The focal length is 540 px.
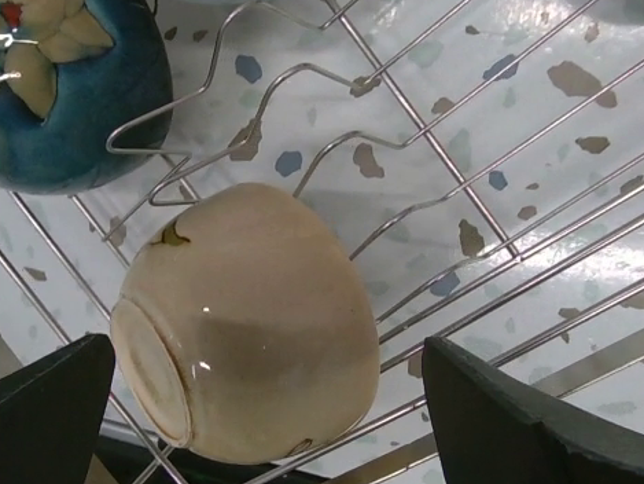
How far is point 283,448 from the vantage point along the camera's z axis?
0.191m

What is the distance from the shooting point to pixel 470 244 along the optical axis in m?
0.265

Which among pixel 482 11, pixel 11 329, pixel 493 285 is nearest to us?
pixel 482 11

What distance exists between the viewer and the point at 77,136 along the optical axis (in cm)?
19.5

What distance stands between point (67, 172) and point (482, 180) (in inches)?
7.17

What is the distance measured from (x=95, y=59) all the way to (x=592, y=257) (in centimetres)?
22.7

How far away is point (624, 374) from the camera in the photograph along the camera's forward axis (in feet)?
0.859

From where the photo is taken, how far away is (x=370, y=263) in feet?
0.919

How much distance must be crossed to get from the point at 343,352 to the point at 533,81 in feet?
0.485

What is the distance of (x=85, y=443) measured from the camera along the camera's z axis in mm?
125

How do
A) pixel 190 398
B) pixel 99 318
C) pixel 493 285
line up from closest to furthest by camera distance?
1. pixel 190 398
2. pixel 493 285
3. pixel 99 318

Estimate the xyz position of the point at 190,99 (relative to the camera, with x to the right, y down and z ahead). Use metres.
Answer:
(-0.070, -0.076, 0.285)

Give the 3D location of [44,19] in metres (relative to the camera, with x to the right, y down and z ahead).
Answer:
(-0.092, -0.074, 0.175)

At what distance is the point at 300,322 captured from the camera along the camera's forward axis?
18.3cm

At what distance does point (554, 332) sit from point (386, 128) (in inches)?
4.95

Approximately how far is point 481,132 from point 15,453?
22.3 cm

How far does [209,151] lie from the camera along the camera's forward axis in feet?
0.943

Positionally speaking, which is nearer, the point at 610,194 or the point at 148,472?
the point at 610,194

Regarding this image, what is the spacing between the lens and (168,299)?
181 mm

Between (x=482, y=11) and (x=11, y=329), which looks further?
(x=11, y=329)

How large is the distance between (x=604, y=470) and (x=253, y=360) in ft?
0.422

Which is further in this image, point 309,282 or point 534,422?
point 309,282

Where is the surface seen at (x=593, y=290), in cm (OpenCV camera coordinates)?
(12.8, 2.3, 25.6)
